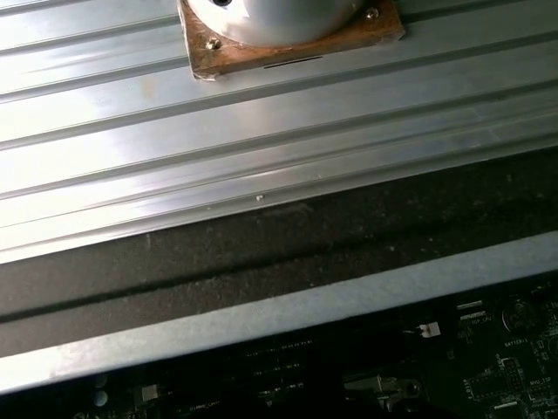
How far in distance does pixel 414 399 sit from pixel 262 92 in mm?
217

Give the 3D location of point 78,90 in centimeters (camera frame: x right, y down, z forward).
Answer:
(-15.2, -9.3, 25.7)

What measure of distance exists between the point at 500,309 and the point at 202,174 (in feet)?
0.66

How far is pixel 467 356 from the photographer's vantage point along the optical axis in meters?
0.19

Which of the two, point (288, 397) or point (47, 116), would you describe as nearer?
point (288, 397)

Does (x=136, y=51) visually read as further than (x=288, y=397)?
Yes

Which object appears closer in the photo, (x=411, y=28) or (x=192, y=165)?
(x=192, y=165)

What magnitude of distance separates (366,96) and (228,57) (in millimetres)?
105

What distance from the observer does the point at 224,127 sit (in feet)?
0.81

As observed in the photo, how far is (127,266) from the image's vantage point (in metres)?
0.05

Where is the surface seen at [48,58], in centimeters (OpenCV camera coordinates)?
(-18.0, -12.1, 26.5)

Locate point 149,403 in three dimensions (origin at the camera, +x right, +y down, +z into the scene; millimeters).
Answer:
(-66, 96, 173)

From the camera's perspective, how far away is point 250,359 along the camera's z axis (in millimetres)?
186

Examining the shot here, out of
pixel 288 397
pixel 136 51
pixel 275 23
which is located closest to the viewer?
pixel 288 397

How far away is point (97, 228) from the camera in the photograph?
23.3cm

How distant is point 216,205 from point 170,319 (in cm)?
18.9

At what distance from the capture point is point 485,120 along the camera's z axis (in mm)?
247

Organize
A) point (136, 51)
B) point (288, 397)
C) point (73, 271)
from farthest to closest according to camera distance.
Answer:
point (136, 51) > point (288, 397) > point (73, 271)

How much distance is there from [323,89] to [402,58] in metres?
0.07

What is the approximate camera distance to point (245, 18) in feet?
0.78

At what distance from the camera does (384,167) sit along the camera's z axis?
241 mm

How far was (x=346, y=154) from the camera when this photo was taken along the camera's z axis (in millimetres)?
243

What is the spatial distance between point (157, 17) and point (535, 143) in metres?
0.30
